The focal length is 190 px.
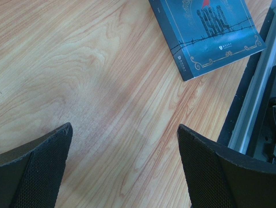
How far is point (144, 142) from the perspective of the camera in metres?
0.18

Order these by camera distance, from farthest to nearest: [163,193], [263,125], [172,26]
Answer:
[263,125] → [172,26] → [163,193]

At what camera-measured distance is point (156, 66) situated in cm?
21.1

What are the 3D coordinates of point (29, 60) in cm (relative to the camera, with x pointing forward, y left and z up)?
(14.6, 8.8, 3.5)

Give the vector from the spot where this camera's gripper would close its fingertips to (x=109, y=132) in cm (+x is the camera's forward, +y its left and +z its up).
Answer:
(1.8, 1.4, -0.5)

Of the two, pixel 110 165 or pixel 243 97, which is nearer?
pixel 110 165

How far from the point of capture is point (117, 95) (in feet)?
0.59

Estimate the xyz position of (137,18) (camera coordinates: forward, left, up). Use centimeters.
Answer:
(21.2, 0.1, 9.7)

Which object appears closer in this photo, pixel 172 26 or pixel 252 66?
pixel 172 26

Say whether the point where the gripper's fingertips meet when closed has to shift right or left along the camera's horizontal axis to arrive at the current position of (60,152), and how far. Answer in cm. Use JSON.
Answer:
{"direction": "left", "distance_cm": 4.0}

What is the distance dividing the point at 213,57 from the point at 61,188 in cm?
21.6

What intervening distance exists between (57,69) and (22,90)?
3.3cm

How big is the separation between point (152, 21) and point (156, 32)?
0.046ft

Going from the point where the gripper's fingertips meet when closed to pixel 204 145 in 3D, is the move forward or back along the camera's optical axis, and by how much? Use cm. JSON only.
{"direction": "back", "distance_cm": 4.6}

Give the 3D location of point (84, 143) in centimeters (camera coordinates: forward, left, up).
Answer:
(15.4, 4.6, -3.3)

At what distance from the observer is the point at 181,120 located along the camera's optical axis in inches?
8.34

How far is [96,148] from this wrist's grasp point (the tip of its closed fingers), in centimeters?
3.1

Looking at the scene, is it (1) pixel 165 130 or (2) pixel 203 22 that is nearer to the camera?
(1) pixel 165 130

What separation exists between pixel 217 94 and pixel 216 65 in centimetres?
3.9

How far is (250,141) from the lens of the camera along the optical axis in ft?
0.85

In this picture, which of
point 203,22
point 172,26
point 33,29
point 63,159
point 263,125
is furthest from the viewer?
point 263,125

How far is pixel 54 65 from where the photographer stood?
15.5cm

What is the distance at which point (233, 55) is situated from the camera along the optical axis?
0.822 feet

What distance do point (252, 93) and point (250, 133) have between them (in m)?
0.07

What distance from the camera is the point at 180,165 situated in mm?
198

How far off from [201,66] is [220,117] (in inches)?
2.83

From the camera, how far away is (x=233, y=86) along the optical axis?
0.27 meters
